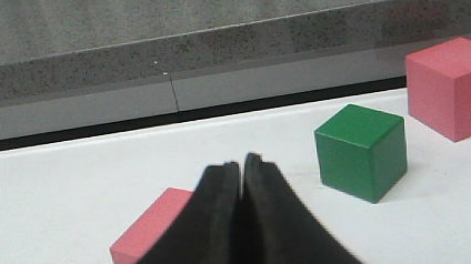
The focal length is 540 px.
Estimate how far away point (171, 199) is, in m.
0.348
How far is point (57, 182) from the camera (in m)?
0.511
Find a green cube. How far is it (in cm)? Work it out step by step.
Pixel: (361, 144)
Edge pixels: (315, 141), (406, 164)
Size in pixels = √((406 − 315)² + (164 − 141)²) = 94 px
Physical size ≈ 7.3 cm
Depth = focal length × physical size ÷ size in pixels = 540 × 7.3 ÷ 94 = 41.9 cm
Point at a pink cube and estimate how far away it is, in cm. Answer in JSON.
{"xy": [459, 78], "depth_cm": 43.1}
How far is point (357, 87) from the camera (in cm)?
56.4
